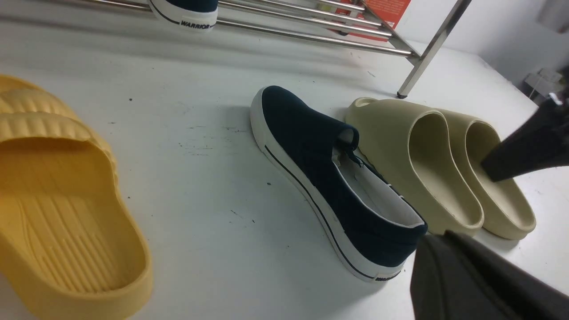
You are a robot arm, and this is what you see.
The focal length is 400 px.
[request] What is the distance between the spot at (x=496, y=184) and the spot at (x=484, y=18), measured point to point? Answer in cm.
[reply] approximately 66 centimetres
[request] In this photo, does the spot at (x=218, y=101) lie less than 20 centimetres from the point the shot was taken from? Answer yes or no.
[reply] no
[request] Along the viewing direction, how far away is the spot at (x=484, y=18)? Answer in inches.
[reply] approximately 41 inches
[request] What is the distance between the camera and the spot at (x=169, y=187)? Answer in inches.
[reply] approximately 14 inches
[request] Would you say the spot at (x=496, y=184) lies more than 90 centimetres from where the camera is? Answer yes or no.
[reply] no
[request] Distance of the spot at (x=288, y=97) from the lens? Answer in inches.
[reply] approximately 18 inches
